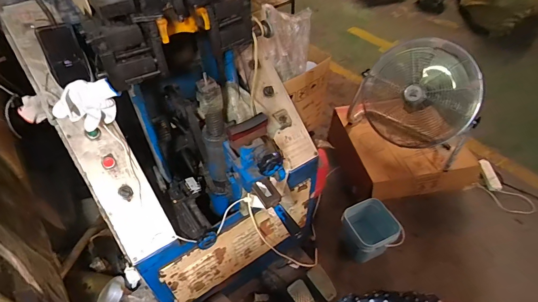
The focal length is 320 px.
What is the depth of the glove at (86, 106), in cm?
70.1
